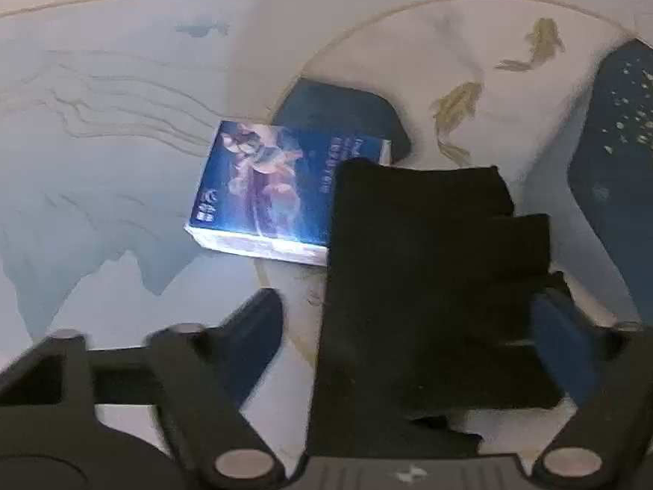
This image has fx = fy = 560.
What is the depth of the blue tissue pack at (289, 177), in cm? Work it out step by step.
Actual span ≈ 5.4 cm
Edges: (278, 259), (296, 130)
Span in the image = √((296 − 278)² + (259 − 130)²) = 130 px
Distance = focal length × actual span ÷ span in the image = 560 × 5.4 ÷ 130 = 23.3 cm
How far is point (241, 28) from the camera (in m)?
0.305
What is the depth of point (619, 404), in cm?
7.2
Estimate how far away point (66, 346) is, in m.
0.083
